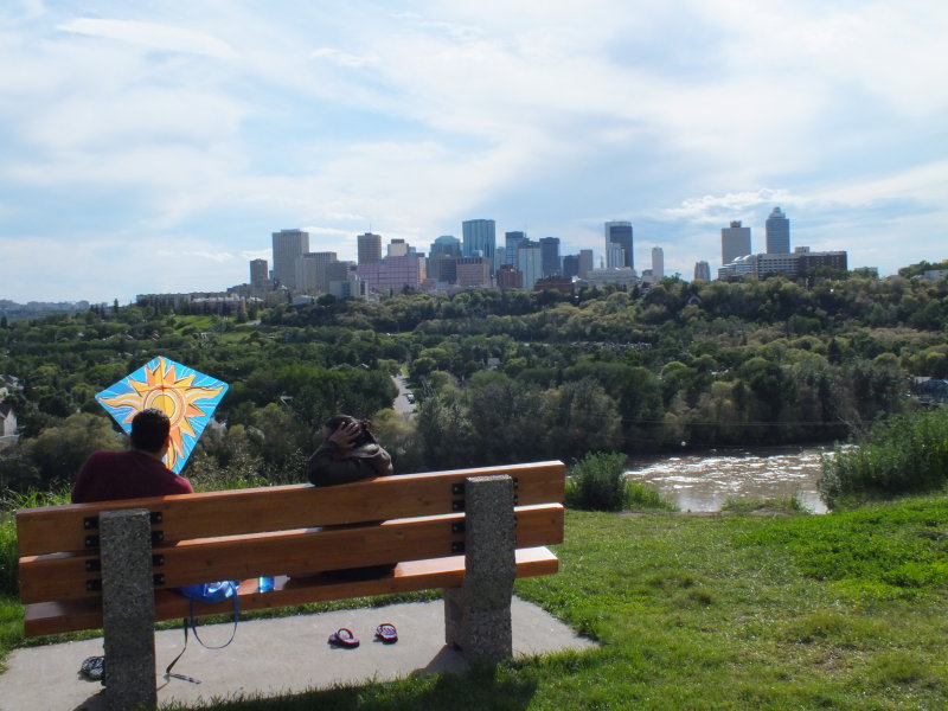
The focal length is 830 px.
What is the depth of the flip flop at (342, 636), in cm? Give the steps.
Opposite edges: (328, 639), (359, 641)
Physical size ≈ 14.4 cm
Apparent size = √((359 - 328)² + (641 - 639)²) = 31 px
Distance from the camera = focal length · physical size / apparent size = 830 · 14.4 / 31 = 385.5 cm
